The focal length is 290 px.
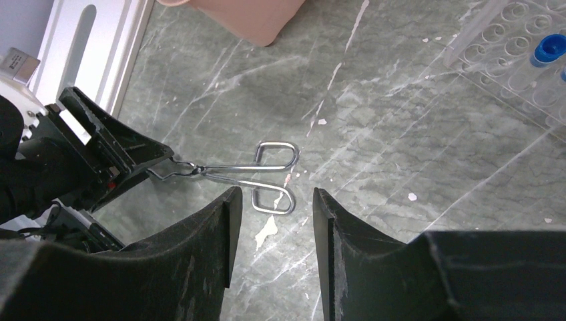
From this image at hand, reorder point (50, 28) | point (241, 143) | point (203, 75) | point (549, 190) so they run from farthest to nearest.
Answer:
point (50, 28), point (203, 75), point (241, 143), point (549, 190)

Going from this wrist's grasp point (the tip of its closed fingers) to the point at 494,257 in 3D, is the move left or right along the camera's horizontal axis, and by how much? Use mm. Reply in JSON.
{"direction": "right", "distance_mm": 30}

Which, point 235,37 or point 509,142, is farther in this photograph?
point 235,37

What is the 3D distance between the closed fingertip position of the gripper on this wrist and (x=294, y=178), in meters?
0.156

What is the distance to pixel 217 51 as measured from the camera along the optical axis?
359mm

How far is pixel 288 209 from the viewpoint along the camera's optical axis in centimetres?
30.4

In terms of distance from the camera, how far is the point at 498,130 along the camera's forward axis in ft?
0.785

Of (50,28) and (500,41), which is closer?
(500,41)

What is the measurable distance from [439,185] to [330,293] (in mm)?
193

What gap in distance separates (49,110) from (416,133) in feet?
1.099

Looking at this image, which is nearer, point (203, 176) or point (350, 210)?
point (350, 210)

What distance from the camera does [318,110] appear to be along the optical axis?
0.302 metres

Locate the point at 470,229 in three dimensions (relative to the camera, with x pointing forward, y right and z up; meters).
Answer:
(0.243, 0.154, -0.060)

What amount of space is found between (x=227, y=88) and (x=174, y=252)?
0.303 m

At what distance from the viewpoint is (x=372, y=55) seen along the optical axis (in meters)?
0.285

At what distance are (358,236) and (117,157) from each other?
263 mm

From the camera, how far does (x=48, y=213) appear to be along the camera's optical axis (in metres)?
0.463

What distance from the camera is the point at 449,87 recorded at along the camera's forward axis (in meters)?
0.256

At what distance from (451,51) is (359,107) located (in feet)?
0.305

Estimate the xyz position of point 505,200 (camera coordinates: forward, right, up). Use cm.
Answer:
(23.3, 17.7, -3.4)

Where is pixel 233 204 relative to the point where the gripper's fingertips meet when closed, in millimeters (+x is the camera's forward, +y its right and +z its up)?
(-7, -21, -4)

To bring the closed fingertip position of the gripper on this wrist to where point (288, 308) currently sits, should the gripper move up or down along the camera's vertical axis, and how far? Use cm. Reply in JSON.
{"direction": "down", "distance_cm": 13.4}

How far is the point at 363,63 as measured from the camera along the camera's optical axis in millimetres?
288

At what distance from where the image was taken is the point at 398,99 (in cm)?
27.2

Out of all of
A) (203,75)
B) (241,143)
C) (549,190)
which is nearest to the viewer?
(549,190)

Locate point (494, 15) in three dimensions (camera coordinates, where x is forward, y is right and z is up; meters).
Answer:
(0.243, 0.175, 0.122)

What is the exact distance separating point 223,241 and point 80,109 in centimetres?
23.8
